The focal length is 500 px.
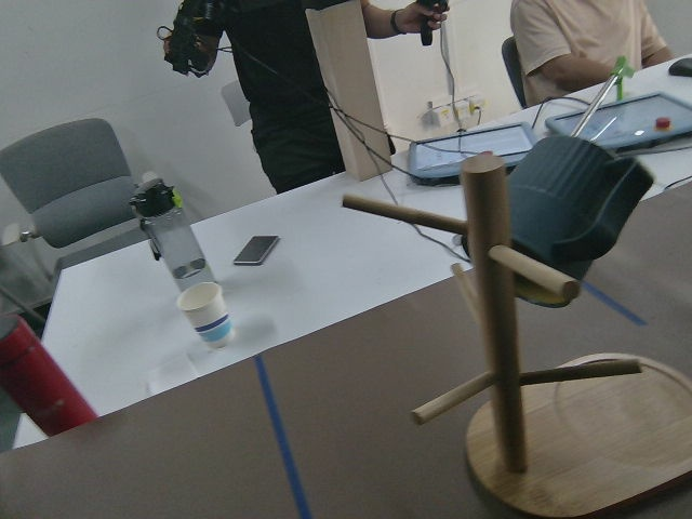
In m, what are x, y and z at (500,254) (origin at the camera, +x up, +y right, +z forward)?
(0.005, 0.092, 0.301)

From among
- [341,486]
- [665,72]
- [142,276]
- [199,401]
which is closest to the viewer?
[341,486]

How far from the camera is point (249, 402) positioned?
56.3 centimetres

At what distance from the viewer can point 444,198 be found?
1.042 m

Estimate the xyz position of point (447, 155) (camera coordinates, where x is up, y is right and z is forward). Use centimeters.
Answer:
(25.2, 23.6, 118.3)

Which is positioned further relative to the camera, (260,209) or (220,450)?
(260,209)

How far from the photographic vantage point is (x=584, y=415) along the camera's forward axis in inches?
18.06

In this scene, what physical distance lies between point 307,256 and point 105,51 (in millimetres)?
1438

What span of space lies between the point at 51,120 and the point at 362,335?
183.9cm

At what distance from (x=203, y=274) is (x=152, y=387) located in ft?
0.752

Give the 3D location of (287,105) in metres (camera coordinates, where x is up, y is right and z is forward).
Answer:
(0.381, -0.144, 1.222)

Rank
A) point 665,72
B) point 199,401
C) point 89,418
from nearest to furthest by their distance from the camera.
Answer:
point 199,401 < point 89,418 < point 665,72

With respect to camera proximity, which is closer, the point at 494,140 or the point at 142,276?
the point at 142,276

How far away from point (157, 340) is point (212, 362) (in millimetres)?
140

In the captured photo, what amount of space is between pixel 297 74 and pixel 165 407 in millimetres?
847

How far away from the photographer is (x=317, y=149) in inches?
50.42

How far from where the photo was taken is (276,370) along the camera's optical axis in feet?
1.968

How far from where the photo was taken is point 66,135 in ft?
6.071

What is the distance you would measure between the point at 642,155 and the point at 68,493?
1.167 meters

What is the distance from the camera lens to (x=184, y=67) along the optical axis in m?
0.985

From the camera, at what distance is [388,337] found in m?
0.614

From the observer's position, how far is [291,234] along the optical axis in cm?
105.4

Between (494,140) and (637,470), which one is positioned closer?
(637,470)
